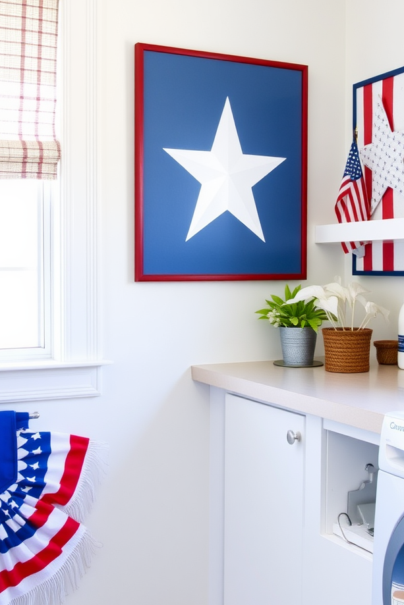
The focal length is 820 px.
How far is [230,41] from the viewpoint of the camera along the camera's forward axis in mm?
2840

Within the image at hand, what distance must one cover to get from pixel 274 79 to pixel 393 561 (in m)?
1.77

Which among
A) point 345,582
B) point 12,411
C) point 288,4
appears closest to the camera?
point 345,582

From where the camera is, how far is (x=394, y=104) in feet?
9.16

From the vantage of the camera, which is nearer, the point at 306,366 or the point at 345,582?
the point at 345,582

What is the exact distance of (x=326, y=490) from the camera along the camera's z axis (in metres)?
2.19

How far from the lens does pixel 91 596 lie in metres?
2.64

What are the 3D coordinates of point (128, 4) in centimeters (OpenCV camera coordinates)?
(-24, -97, 267)

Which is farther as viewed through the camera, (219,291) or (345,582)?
(219,291)

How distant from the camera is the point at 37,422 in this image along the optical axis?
2.57m

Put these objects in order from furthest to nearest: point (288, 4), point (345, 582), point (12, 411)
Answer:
point (288, 4) > point (12, 411) > point (345, 582)

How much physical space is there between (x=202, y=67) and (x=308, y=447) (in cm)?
134

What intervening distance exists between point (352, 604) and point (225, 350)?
1058 millimetres

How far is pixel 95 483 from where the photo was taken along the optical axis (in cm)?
265

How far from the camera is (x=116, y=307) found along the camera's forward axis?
268 cm

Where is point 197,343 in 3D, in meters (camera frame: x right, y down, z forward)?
(-0.02, 0.14, 2.82)

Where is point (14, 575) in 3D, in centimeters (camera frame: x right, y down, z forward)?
(-56, 83, 247)

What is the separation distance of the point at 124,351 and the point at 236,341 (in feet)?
1.38

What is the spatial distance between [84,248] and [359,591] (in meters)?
1.32

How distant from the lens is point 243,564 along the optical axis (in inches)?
103

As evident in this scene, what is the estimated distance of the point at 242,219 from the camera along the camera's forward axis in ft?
9.36

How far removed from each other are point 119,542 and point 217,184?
124cm

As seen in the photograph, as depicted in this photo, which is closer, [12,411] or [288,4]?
[12,411]
